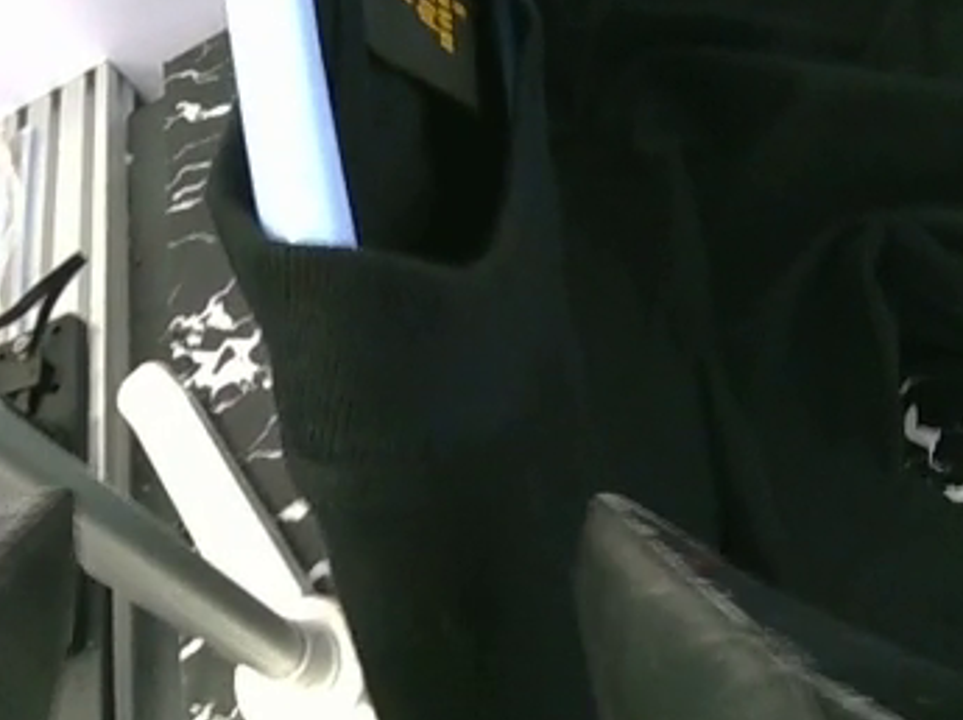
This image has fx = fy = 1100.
[request] Can you tell me the distance from the gripper's fingers to the black cloth @ (866, 113) (metres)? Format: JSON
[reply] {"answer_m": 0.356}
